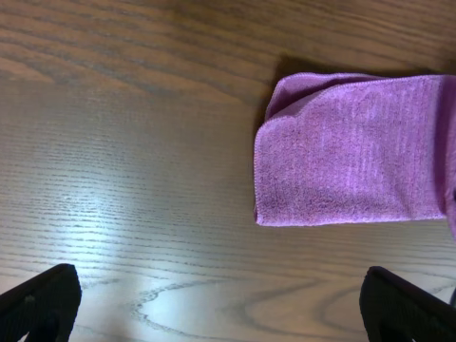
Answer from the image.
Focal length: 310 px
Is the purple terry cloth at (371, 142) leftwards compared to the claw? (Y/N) N
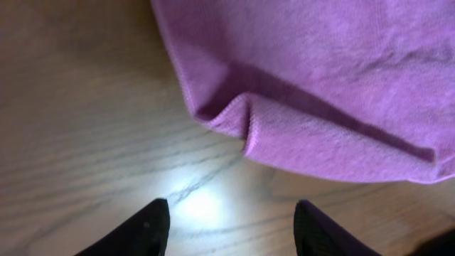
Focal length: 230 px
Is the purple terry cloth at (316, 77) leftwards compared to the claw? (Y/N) N
